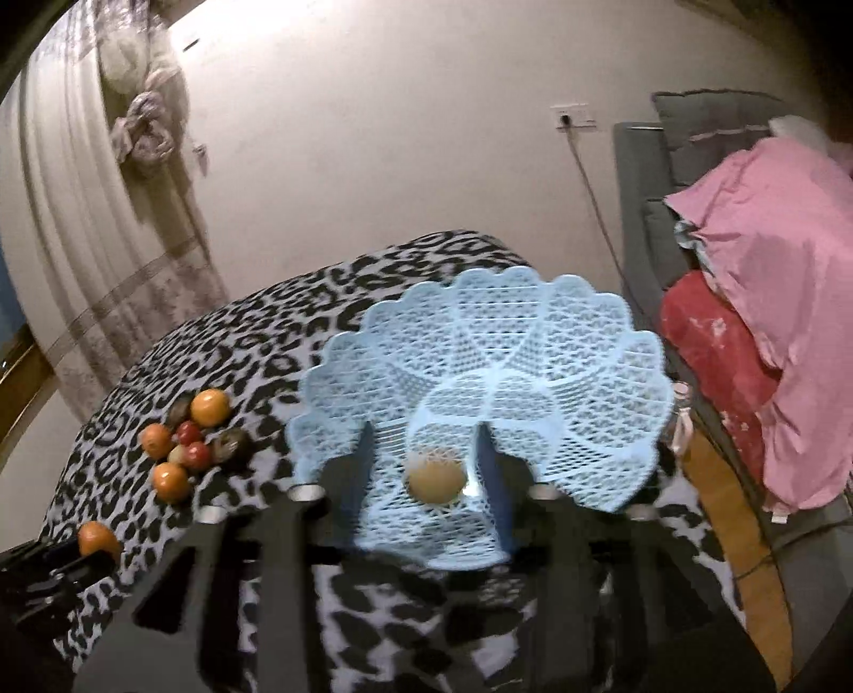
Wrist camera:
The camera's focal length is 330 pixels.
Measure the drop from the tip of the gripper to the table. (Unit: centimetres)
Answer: The fingertips are 6.9 centimetres off the table.
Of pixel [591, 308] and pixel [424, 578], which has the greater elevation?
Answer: The one that's higher is pixel [591, 308].
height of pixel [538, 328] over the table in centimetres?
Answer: Measured up from the table, pixel [538, 328] is at 2.4 centimetres.
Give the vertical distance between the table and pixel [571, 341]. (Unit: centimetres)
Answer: Pixel [571, 341] is 2.5 centimetres above the table.
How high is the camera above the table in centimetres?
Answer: The camera is 17.5 centimetres above the table.
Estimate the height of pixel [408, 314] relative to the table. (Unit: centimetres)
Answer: Measured up from the table, pixel [408, 314] is at 4.2 centimetres.
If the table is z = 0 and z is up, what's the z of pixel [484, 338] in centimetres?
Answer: Relative to the table, the height of pixel [484, 338] is 1.5 centimetres.
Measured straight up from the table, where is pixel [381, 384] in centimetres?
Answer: Pixel [381, 384] is 1.7 centimetres above the table.
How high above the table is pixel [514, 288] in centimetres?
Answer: Measured up from the table, pixel [514, 288] is at 4.7 centimetres.
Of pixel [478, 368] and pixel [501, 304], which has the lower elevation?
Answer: Of pixel [478, 368] and pixel [501, 304], pixel [478, 368] is lower.
